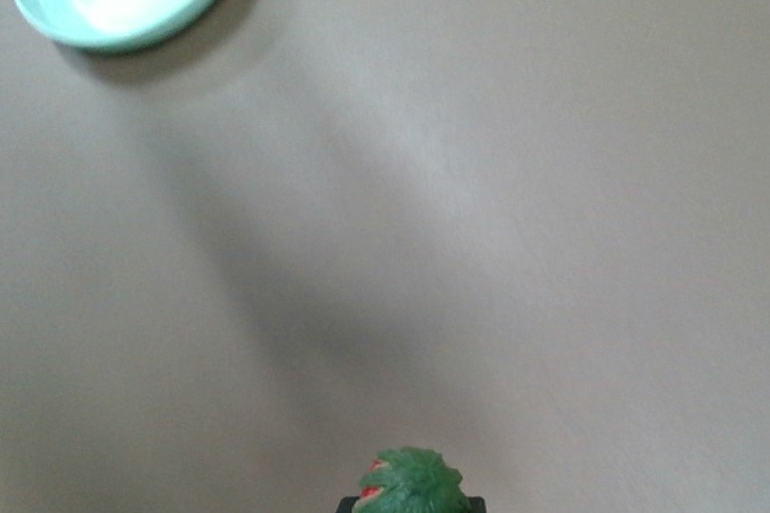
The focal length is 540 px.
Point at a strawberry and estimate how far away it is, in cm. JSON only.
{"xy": [412, 506], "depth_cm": 13.8}
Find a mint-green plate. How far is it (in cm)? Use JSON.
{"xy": [88, 22], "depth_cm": 39.3}
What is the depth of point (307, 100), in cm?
36.2
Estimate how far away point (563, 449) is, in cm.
28.9
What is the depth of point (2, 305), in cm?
37.3
